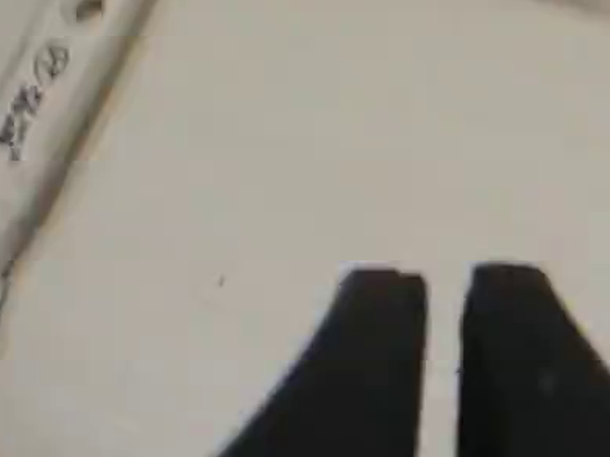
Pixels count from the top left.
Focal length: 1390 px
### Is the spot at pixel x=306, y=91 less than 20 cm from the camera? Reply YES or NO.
NO.

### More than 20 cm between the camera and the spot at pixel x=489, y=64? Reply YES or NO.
YES.

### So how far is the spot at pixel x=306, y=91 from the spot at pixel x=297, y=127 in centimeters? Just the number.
1.0

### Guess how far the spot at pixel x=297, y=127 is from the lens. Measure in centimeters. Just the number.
36.1

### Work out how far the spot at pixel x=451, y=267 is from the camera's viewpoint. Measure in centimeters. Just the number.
33.6

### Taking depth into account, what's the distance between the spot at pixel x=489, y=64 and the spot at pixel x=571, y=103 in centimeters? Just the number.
2.4

